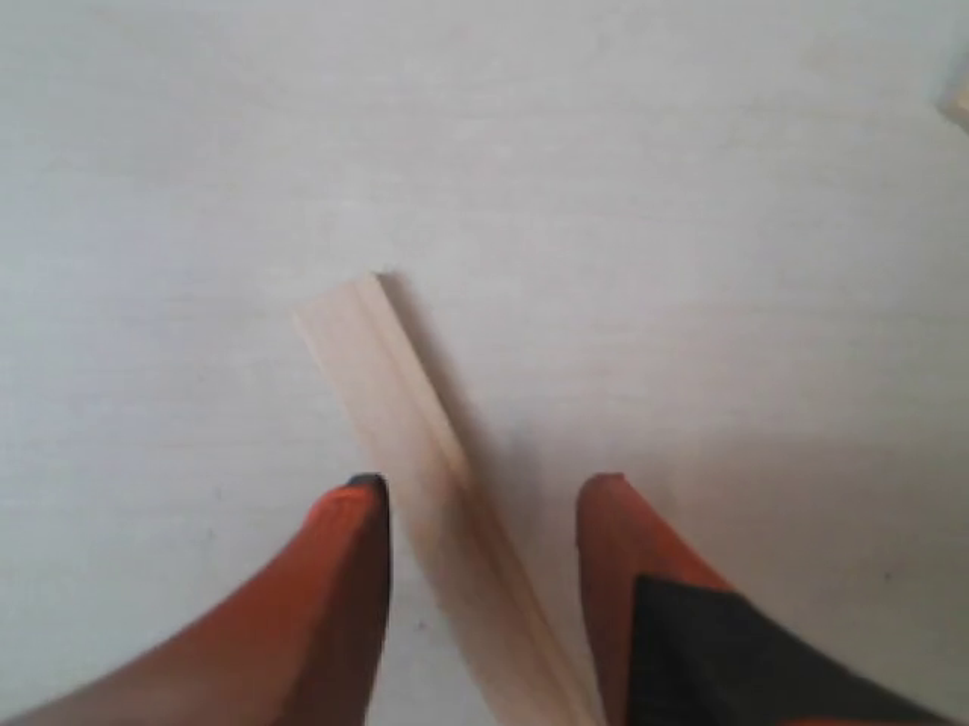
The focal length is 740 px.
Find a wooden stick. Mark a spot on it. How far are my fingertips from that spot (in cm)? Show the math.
Where the fingertips would meet: pixel (492, 527), depth ~ 12.0 cm
Wooden stick: pixel (352, 328), depth ~ 14.5 cm
Ahead = object depth - fingertip depth = 14.5 - 12.0 = 2.5 cm
Right of the fingertips ~ -2.7 cm
Down from the fingertips ~ -3.2 cm
Total distance = sqrt(ahead**2 + right**2 + down**2) = sqrt(2.5**2 + (-2.7)**2 + (-3.2)**2) = 4.9 cm
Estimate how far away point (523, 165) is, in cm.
15.2
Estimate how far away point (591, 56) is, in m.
0.154
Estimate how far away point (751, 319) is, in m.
0.157
